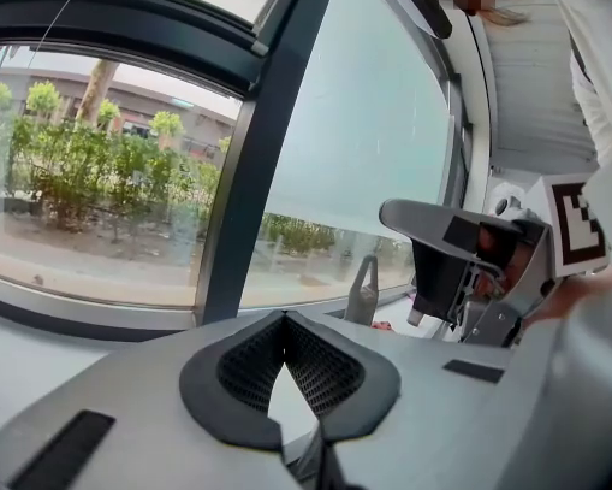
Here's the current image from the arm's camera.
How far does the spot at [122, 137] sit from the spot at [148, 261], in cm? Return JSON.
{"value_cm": 29.0}

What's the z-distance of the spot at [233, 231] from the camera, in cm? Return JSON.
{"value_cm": 31.6}

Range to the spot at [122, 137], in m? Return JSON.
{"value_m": 0.219}

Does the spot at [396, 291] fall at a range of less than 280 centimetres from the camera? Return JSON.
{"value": true}

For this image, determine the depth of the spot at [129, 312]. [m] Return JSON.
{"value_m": 0.304}

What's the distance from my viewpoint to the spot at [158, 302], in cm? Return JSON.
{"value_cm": 37.6}

